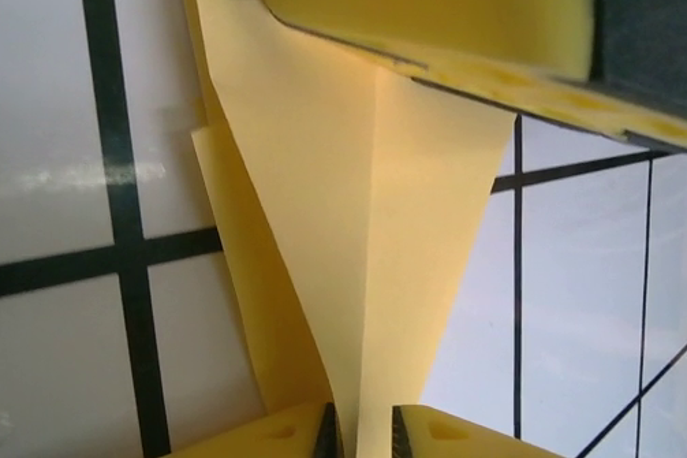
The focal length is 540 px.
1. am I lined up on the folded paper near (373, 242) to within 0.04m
yes
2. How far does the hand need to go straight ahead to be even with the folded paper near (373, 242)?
The folded paper near (373, 242) is 0.020m ahead.
